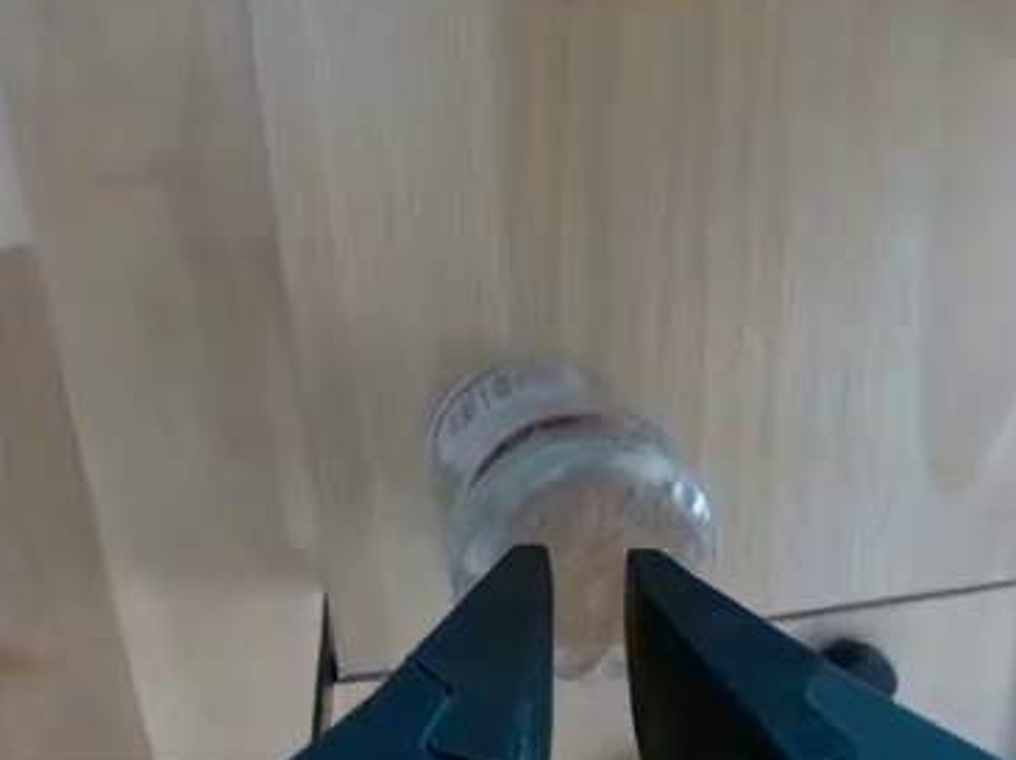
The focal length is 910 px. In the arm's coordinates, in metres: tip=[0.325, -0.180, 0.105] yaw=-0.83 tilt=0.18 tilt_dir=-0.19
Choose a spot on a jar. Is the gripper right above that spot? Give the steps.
Jar: pixel (560, 471)
Going straight down, the gripper lands at: (558, 524)
Error right in the image ~ 0.000 m
Error up in the image ~ 0.006 m
Image right, in the arm's axes = (cos(yaw), sin(yaw)) = (cos(-0.83), sin(-0.83)) = (0.675, -0.738)
Image up, in the arm's axes = (-sin(yaw), cos(yaw)) = (0.738, 0.675)
Move = error right * image right + error up * image up = 0.000 * (0.675, -0.738) + 0.006 * (0.738, 0.675) = (0.004, 0.004) m
New position = tip + move = (0.325, -0.180) + (0.004, 0.004) = (0.329, -0.176) m
Length of the move = sqrt(0.004**2 + 0.004**2) = 0.006 m
Lined up (within 0.02 m)? 0.006 < 0.02, so yes
